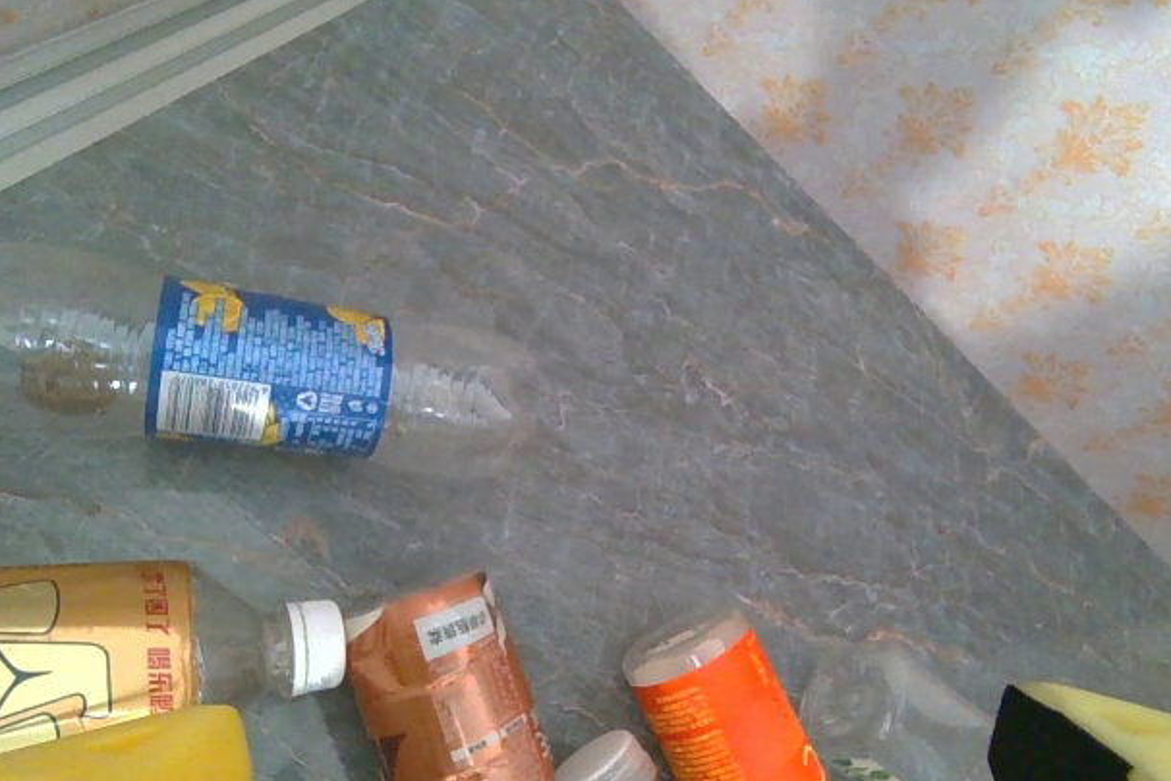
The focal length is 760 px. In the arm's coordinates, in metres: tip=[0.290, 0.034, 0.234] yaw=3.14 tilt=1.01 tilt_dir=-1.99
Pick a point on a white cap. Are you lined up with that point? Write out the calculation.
White cap: pixel (317, 633)
Spot straight below the gripper: (282, 768)
Error right in the picture ≈ -0.003 m
Error up in the picture ≈ 0.040 m
Picture right, in the arm's axes = (cos(yaw), sin(yaw)) = (cos(3.14), sin(3.14)) = (-1.000, 0.002)
Picture up, in the arm's axes = (-sin(yaw), cos(yaw)) = (-0.002, -1.000)
Move = error right × picture right + error up × picture up = -0.003 × (-1.000, 0.002) + 0.040 × (-0.002, -1.000) = (0.003, -0.040) m
Target = tip + move = (0.290, 0.034) + (0.003, -0.040) = (0.293, -0.006) m
Distance to move = √(0.003² + (-0.040)²) = 0.040 m
Lined up (within 0.02 m)? 0.040 ≥ 0.02, so no
